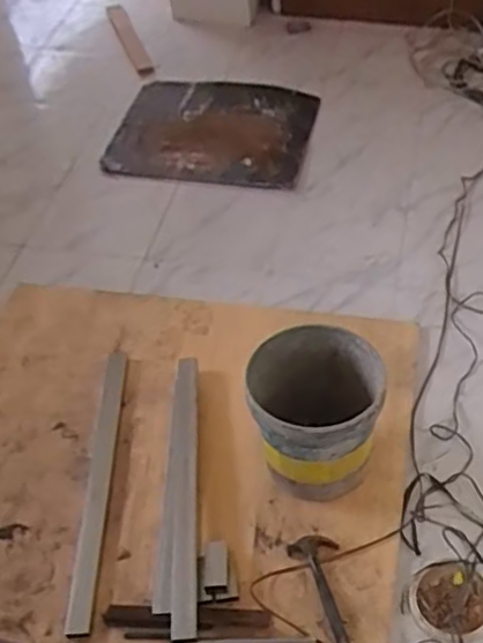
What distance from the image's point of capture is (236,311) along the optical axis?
6.612 ft

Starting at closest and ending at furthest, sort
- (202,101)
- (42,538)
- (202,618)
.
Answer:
(202,618) < (42,538) < (202,101)

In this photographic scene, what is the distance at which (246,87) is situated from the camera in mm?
2801

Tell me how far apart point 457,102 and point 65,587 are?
2.12 m

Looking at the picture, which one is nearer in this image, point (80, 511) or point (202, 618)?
point (202, 618)

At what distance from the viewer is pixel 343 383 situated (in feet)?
5.08

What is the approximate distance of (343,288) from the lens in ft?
6.83

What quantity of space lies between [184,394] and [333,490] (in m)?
0.47

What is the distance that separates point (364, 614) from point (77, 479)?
2.492ft

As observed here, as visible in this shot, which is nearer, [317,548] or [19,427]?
[317,548]

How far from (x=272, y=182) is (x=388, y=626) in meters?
1.52

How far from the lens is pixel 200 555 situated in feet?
4.99

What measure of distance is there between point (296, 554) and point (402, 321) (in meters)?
0.78

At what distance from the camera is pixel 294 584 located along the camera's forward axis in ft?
4.78

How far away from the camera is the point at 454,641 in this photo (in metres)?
1.33

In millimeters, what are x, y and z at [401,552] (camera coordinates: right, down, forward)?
(356, 518, 1484)

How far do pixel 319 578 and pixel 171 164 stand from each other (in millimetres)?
1551

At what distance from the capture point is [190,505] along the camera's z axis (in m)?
1.62

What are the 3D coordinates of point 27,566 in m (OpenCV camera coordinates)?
(-0.478, 0.553, 1.585)

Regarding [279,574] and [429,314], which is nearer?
[279,574]

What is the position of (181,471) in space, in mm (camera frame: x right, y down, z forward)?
(-142, 365, 1693)

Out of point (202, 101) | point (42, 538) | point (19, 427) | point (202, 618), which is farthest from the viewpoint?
point (202, 101)

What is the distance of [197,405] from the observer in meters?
1.79
